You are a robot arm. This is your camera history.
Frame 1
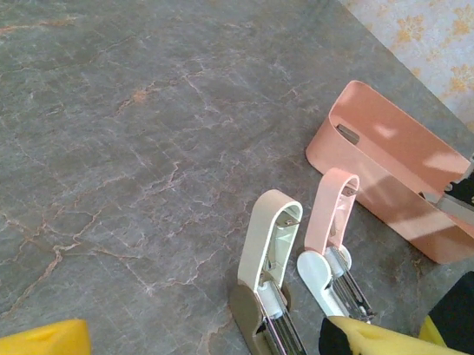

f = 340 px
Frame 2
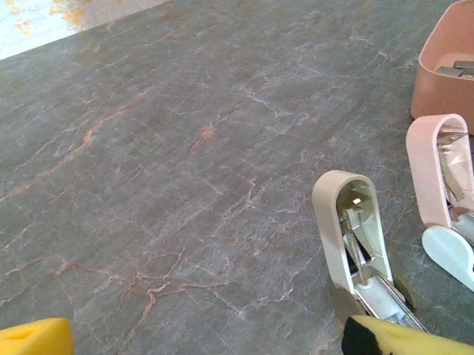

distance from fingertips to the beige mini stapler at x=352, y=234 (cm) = 9
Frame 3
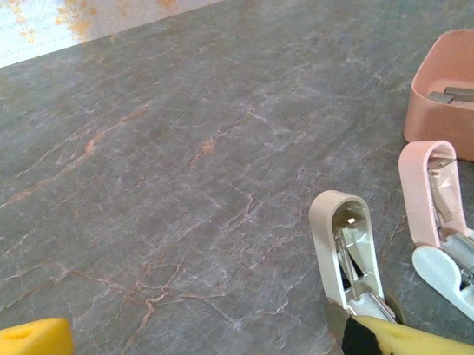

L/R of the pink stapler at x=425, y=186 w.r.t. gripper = right
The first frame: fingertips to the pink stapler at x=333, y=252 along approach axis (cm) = 13
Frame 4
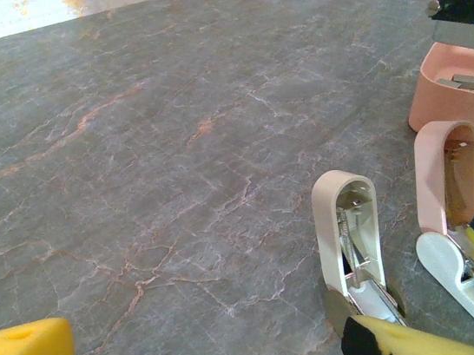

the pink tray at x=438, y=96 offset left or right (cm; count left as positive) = -16
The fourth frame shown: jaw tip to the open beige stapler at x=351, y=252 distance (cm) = 9
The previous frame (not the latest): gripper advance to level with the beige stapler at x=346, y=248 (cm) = 6
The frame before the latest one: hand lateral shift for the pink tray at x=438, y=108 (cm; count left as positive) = -16
